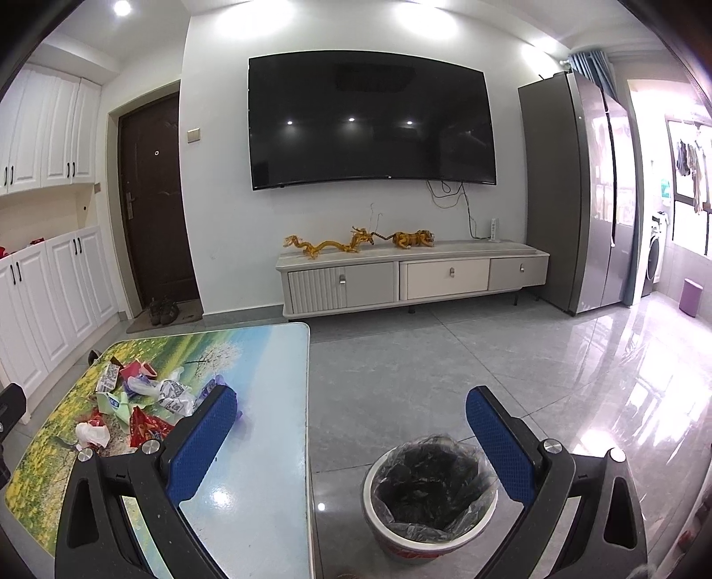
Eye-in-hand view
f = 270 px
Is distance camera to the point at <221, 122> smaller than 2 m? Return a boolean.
True
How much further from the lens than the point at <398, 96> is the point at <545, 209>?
About 0.29 m.
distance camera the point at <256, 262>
About 1.58 m.
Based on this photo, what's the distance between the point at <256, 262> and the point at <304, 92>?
About 1.07 m.
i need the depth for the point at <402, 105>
About 1.27 m.
